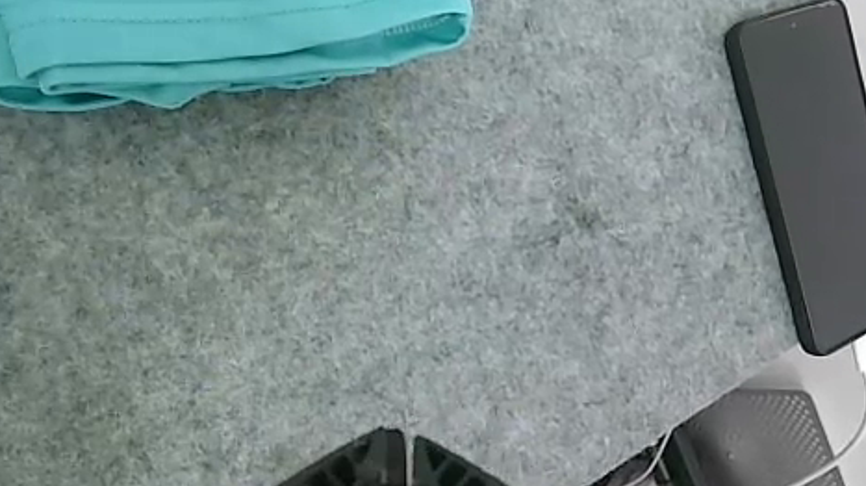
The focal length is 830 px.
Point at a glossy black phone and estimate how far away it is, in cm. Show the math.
Position in the image: (818, 173)
Edge pixels: (781, 11), (862, 333)
Apparent size = sqrt((862 - 781)**2 + (333 - 11)**2) = 332 px
Actual size ~ 16.5 cm
Depth = focal length * actual size / apparent size = 830 * 16.5 / 332 = 41.2 cm
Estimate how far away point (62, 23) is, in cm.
22.2
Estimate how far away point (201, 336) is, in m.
0.271
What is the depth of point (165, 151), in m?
0.266
